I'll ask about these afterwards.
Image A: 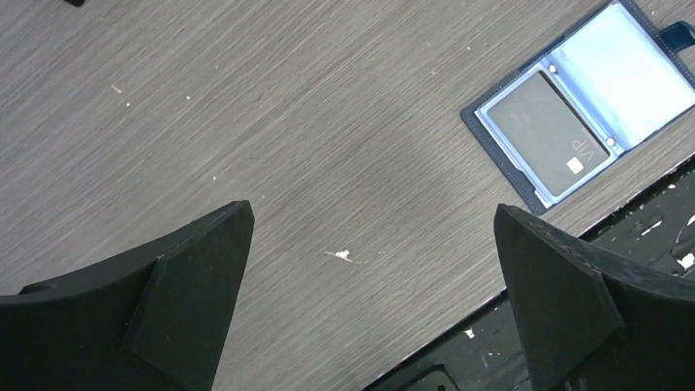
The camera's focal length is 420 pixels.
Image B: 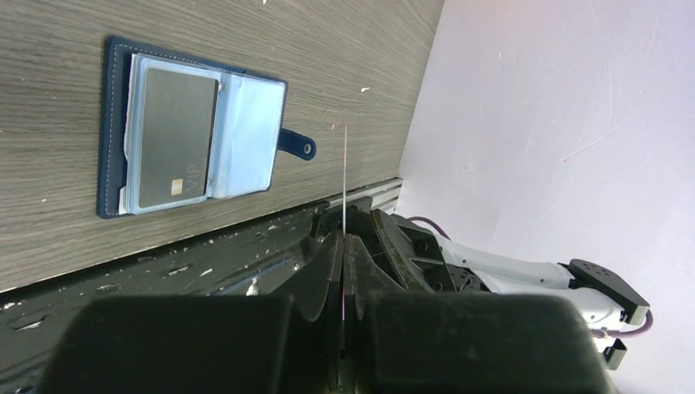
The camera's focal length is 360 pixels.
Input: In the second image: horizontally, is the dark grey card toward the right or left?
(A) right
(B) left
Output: (B) left
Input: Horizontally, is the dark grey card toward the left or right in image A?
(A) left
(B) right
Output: (B) right
